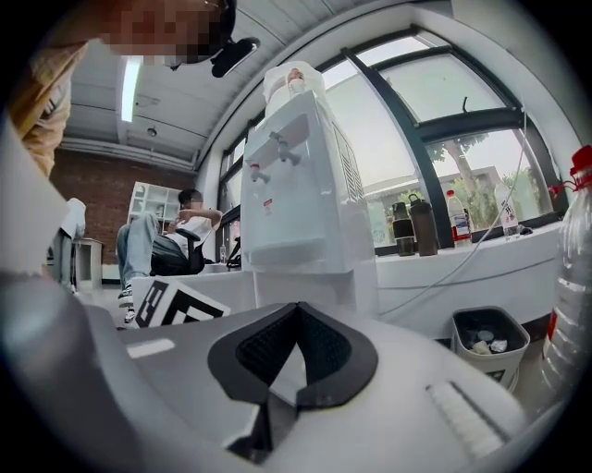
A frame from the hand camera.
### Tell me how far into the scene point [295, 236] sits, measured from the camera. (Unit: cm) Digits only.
27.3

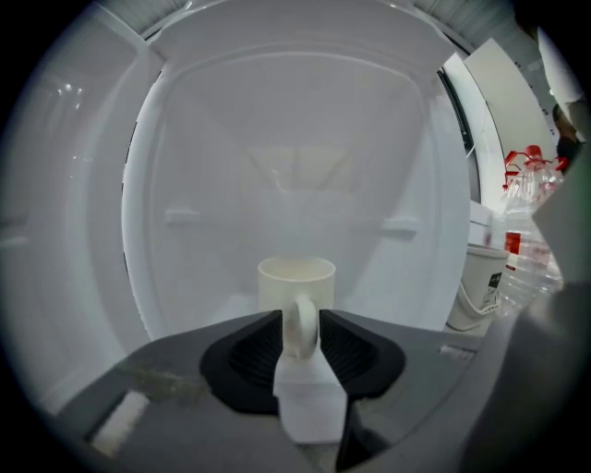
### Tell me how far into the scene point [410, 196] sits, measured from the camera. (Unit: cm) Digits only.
29.2

